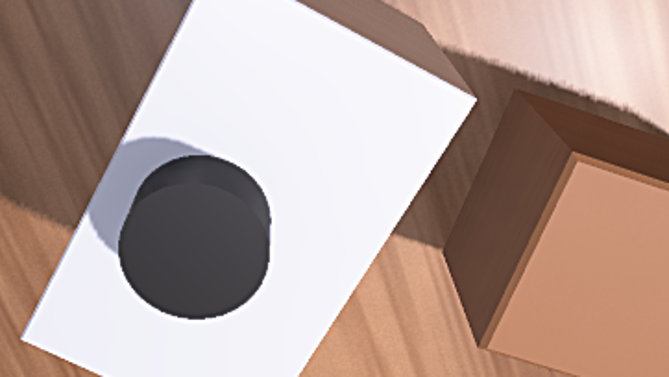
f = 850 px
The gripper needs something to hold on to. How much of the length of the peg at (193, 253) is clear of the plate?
1.4 centimetres
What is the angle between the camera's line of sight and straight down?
23°
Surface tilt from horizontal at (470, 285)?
90°
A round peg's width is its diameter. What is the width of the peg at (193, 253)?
2.7 centimetres
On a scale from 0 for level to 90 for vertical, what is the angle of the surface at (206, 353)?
0°
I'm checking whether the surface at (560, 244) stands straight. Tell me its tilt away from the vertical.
90°
